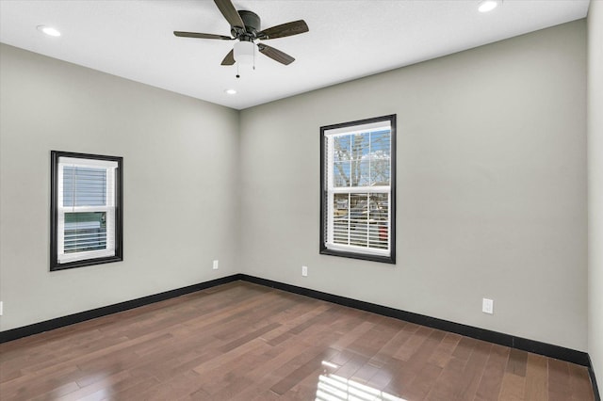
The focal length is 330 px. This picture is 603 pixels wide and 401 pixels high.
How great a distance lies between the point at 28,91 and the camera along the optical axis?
3.23m

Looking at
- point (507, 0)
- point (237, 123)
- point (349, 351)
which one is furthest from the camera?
point (237, 123)

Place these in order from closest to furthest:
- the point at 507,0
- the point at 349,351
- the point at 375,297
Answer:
the point at 507,0 → the point at 349,351 → the point at 375,297

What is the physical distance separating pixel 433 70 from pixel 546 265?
2141 millimetres

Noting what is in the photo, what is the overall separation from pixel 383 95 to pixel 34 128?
3704 millimetres

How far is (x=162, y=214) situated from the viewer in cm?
435

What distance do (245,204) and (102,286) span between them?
2.27 metres

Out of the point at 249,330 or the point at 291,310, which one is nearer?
the point at 249,330

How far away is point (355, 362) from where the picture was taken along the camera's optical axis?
270cm

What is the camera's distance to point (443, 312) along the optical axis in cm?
333

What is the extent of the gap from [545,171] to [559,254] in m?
0.71

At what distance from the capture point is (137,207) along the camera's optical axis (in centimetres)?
408

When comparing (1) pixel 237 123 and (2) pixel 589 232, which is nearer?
(2) pixel 589 232

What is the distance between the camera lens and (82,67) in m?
3.59

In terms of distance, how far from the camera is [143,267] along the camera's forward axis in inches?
163

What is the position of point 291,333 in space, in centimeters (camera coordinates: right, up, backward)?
(-10, -135, -329)

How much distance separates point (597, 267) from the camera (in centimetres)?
211

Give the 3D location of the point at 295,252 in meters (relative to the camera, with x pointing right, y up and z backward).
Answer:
(-0.09, -0.75, -4.64)

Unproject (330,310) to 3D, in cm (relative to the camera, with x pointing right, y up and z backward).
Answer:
(35, -134, -397)

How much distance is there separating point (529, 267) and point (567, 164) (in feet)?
3.05

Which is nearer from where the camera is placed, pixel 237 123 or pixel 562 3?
pixel 562 3

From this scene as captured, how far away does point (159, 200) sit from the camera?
432 cm

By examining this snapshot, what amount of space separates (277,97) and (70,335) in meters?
3.76
